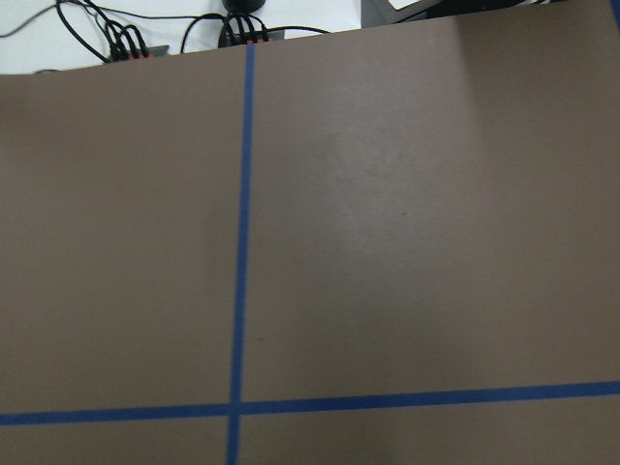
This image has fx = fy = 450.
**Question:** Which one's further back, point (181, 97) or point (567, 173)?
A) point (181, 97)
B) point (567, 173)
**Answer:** A

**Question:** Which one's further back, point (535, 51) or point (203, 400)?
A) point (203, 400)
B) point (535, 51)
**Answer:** B

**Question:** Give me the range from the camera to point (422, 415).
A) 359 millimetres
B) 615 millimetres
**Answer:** A

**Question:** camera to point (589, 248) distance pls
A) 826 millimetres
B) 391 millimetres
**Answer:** B

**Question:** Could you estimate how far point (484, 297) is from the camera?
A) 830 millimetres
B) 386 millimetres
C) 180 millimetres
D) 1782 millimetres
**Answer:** B

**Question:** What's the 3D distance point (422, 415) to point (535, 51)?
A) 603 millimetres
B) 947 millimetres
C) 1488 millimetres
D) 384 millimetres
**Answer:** D

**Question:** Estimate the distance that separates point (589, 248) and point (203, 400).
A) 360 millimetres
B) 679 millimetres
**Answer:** A

